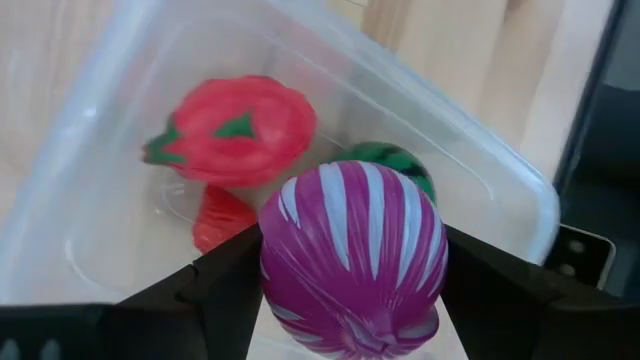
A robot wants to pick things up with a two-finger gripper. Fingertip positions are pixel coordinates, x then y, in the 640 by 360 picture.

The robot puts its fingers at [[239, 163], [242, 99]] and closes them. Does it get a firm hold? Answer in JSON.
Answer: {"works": false, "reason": "too_narrow"}

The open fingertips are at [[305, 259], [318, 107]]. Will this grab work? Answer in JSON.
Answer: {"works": false, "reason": "slips"}

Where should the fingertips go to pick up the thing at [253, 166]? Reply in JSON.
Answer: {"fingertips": [[231, 201], [235, 56]]}

